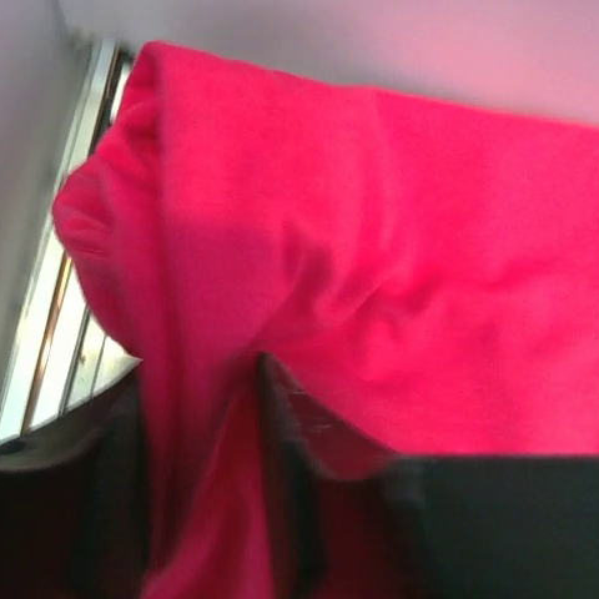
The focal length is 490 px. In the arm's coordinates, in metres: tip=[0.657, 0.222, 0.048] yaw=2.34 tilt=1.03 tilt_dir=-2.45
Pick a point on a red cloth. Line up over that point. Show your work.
Red cloth: pixel (426, 255)
Spot straight below the gripper: (212, 360)
Gap right in the picture ≈ 0.073 m
Gap up in the picture ≈ 0.037 m
Picture right, in the arm's axes = (cos(yaw), sin(yaw)) = (cos(2.34), sin(2.34)) = (-0.696, 0.718)
Picture up, in the arm's axes = (-sin(yaw), cos(yaw)) = (-0.718, -0.696)
Move = gap right × picture right + gap up × picture up = 0.073 × (-0.696, 0.718) + 0.037 × (-0.718, -0.696) = (-0.077, 0.027) m
New position = tip + move = (0.657, 0.222) + (-0.077, 0.027) = (0.580, 0.249) m
Distance to move = √((-0.077)² + 0.027²) = 0.082 m
Already lined up (within 0.02 m)? 0.082 ≥ 0.02, so no
